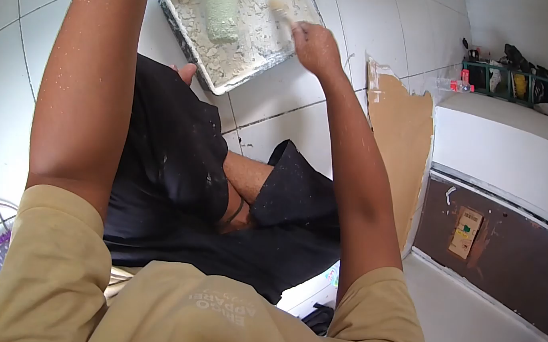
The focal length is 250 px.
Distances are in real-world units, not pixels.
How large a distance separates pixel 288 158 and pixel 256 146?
9.1 cm

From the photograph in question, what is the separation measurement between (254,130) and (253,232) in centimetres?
23.2

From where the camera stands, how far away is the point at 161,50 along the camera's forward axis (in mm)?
399

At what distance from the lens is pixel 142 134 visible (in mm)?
247

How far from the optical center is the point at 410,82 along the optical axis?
88.6 cm

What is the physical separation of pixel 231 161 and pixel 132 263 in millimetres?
273

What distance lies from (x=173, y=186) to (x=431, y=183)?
4.738 ft

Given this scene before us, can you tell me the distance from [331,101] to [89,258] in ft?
1.347

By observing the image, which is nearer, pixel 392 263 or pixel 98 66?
pixel 98 66

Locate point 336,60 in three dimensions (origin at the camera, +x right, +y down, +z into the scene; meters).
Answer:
(0.120, -0.199, 0.410)

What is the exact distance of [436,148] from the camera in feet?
3.904

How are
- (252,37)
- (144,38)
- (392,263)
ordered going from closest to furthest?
1. (392,263)
2. (144,38)
3. (252,37)

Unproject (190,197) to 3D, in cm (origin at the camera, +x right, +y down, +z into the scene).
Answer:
(-12.7, 4.1, 36.4)

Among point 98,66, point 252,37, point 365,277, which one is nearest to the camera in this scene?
point 98,66

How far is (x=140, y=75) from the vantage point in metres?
0.251

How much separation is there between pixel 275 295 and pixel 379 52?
80.4 cm

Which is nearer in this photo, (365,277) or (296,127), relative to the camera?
(365,277)

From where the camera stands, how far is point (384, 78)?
2.538ft

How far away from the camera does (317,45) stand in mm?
396

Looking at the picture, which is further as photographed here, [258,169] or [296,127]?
[296,127]

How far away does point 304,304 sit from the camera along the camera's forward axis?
1.013m

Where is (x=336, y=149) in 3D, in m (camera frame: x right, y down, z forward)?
(0.108, -0.035, 0.415)

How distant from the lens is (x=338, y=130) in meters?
0.406
